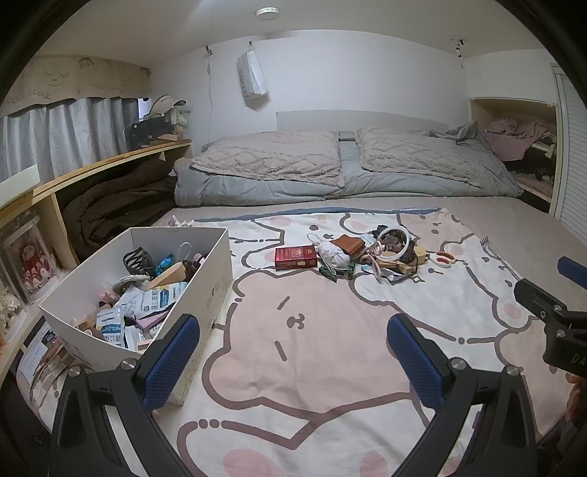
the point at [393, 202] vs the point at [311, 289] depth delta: 43 centimeters
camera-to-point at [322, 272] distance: 44 centimeters
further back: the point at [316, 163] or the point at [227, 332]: the point at [316, 163]
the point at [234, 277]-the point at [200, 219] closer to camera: the point at [234, 277]
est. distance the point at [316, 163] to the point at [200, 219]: 53 centimeters
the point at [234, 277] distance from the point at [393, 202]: 70 centimeters
